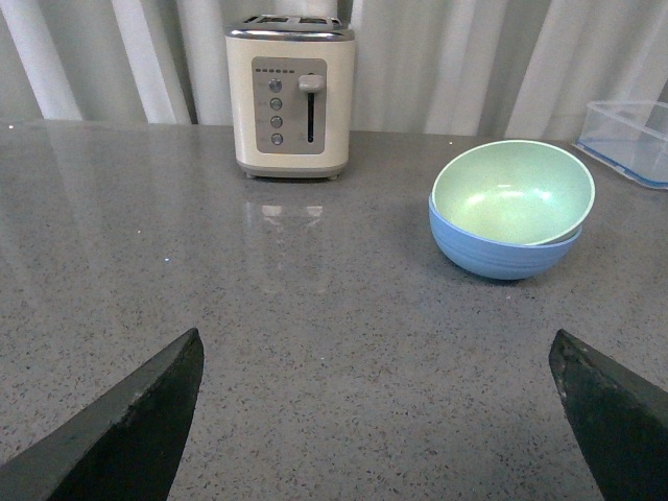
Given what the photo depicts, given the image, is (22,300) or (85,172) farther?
(85,172)

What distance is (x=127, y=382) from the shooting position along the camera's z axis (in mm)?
78

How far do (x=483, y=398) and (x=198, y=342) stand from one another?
0.23 metres

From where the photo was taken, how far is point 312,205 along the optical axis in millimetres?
513

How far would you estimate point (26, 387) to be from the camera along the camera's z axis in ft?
0.89

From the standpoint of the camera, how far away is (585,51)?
71.0cm

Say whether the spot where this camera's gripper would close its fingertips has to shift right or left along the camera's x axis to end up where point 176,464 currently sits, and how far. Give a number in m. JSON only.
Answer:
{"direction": "left", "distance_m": 0.042}

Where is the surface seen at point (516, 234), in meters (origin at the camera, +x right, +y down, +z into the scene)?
(0.178, -0.022, 0.404)

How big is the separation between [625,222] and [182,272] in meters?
0.52

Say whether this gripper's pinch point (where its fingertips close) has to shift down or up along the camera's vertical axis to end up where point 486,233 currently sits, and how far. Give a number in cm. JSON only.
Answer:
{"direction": "up", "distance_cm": 4.5}

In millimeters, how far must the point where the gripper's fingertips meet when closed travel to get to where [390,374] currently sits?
200

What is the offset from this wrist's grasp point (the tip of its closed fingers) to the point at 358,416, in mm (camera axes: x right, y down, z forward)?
(7, 78, 157)

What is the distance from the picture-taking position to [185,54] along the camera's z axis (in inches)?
28.46

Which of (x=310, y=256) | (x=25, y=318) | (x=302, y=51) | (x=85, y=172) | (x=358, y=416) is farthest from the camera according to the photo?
(x=85, y=172)

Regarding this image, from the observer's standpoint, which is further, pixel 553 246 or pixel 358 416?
pixel 553 246

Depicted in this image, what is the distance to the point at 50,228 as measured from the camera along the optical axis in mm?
446

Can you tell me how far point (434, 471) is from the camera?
0.23 meters

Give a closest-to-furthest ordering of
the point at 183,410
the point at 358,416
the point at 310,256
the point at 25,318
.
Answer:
the point at 183,410, the point at 358,416, the point at 25,318, the point at 310,256

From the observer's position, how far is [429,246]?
17.36 inches

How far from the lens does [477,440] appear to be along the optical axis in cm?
24.6

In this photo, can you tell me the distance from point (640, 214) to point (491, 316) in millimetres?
342

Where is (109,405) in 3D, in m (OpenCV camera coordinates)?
(-0.039, 0.026, 0.072)

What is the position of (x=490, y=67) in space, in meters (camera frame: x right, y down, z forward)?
(0.270, -0.327, 0.714)

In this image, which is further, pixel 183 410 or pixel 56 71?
pixel 56 71

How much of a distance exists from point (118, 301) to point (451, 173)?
12.71 inches

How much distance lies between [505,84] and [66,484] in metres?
0.85

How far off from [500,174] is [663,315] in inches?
7.37
